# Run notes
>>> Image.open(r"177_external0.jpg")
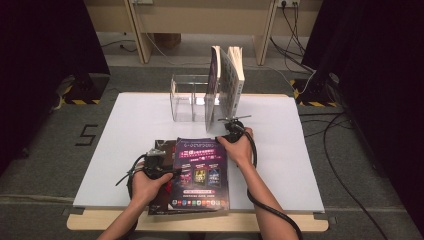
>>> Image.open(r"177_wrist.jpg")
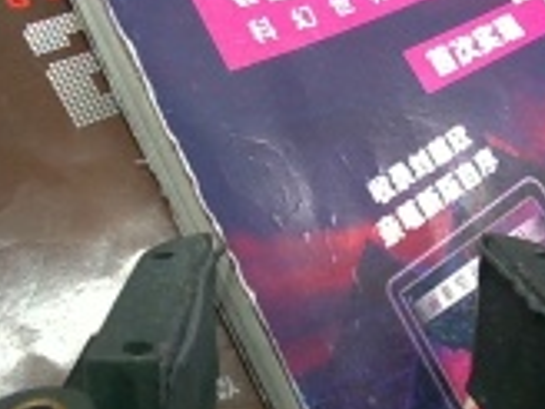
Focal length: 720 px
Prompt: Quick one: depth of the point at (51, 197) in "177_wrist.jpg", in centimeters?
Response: around 11.7 cm

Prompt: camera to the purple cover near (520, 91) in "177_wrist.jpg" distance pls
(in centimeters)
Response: around 14.5 cm

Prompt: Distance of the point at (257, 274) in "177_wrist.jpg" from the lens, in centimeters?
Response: around 10.4 cm

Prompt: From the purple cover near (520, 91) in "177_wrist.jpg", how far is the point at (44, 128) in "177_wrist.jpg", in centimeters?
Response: around 9.1 cm

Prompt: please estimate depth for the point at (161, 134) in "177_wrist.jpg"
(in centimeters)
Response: around 12.4 cm

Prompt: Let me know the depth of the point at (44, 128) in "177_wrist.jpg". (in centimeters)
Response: around 12.2 cm

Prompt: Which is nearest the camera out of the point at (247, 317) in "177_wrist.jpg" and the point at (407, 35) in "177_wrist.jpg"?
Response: the point at (247, 317) in "177_wrist.jpg"

